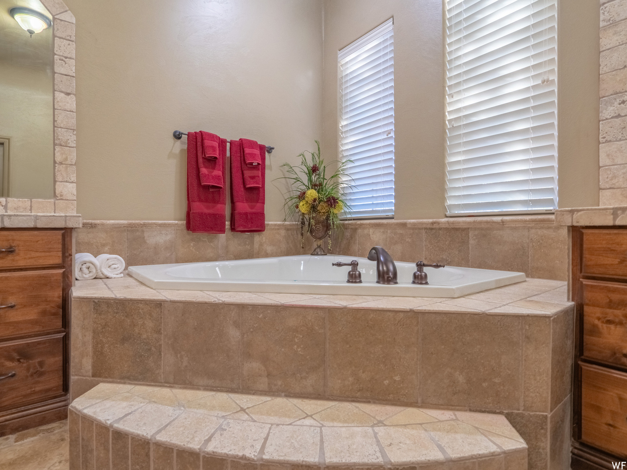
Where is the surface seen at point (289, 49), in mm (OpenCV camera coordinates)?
(-203, -1539, 2845)

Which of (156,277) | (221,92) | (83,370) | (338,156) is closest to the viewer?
(83,370)

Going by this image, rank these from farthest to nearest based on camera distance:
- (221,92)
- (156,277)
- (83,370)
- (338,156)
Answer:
1. (338,156)
2. (221,92)
3. (156,277)
4. (83,370)

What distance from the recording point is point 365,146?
2718 mm

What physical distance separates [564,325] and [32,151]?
8.16 ft

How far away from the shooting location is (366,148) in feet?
8.87

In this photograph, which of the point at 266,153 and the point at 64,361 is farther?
the point at 266,153

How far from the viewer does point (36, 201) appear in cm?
177

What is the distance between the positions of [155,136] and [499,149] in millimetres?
2084

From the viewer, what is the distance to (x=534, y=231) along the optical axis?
5.86 feet

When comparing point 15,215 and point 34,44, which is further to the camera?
point 34,44

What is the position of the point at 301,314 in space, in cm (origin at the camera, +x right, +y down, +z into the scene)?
(-4, 27, 117)

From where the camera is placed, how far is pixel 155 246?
2188mm

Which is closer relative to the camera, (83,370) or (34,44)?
(83,370)

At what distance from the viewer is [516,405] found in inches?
43.1

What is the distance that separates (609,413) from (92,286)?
1.99m

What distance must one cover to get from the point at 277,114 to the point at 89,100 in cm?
132

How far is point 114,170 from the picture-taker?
2.07 m

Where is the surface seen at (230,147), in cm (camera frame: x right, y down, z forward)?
(-61, -64, 249)

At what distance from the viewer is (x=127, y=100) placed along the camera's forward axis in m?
2.11

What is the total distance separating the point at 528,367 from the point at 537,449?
27 centimetres

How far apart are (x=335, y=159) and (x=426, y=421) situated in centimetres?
227

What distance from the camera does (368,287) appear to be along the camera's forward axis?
131 cm
